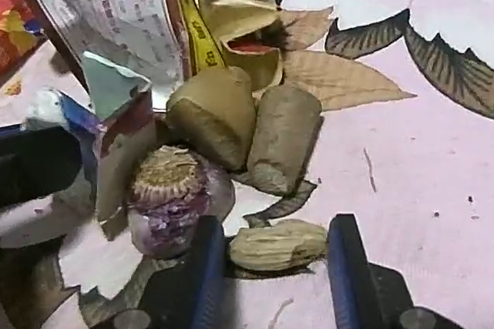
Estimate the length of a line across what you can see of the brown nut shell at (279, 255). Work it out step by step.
Physical span ≈ 1.4 cm
Opposite edges: (273, 224), (284, 274)
Apparent span = √((284 − 273)² + (274 − 224)²) = 51 px
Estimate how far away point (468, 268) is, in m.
0.11
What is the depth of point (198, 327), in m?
0.08
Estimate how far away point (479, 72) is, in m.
0.14
